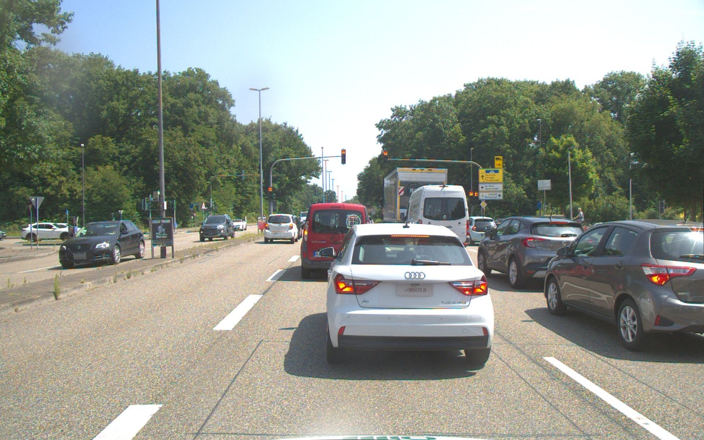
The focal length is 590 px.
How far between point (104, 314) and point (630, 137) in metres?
23.3

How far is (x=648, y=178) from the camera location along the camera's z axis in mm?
25999

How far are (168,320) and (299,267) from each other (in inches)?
343

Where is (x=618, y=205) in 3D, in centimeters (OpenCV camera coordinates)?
(3489, -135, 7935)

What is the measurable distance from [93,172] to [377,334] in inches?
2984

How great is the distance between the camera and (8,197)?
71.3 m

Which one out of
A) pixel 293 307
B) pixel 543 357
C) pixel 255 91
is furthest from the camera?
pixel 255 91

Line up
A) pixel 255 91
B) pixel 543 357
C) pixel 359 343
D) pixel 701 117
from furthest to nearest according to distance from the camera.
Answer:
pixel 255 91 → pixel 701 117 → pixel 543 357 → pixel 359 343

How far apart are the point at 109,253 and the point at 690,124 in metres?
21.1

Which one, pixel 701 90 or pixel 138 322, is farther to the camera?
pixel 701 90

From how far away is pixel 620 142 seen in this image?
2705 cm

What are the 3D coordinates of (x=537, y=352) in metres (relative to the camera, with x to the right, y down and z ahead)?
(2.03, 1.47, 6.69)

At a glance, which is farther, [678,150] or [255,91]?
[255,91]

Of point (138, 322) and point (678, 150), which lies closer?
point (138, 322)

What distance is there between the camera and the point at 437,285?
5744 mm

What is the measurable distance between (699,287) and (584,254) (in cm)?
210

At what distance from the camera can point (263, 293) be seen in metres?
11.4

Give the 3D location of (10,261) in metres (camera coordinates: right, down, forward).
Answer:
(-14.40, 1.79, 24.50)

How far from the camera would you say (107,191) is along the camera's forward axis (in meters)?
74.9

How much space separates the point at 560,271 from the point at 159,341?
6022 millimetres

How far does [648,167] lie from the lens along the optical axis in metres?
25.7

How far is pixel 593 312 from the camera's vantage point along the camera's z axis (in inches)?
339

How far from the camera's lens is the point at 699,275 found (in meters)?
6.62
